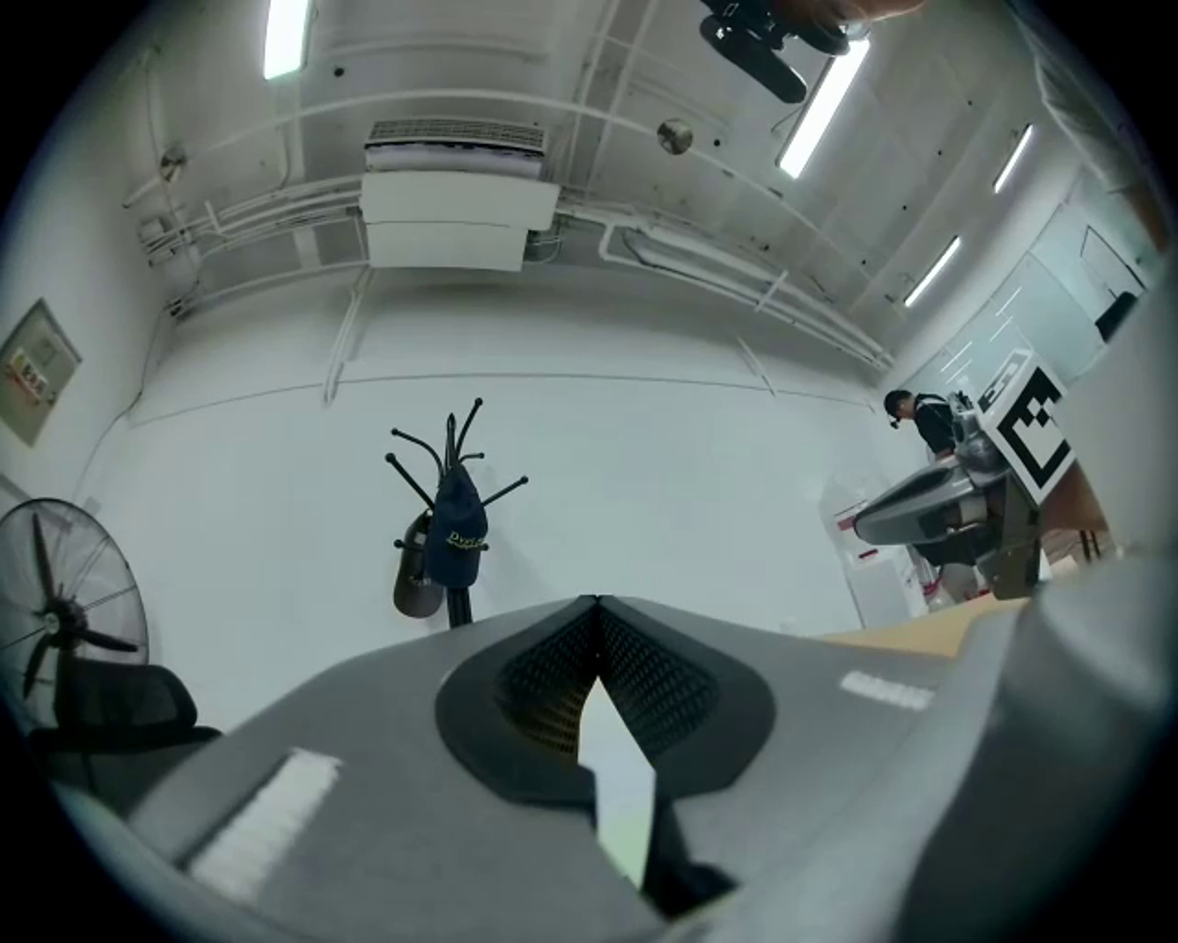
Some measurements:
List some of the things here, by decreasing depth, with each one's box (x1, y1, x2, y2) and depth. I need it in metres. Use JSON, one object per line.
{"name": "black electric fan", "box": [385, 398, 528, 628], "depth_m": 0.635}
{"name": "navy blue cap", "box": [425, 464, 488, 589], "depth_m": 0.515}

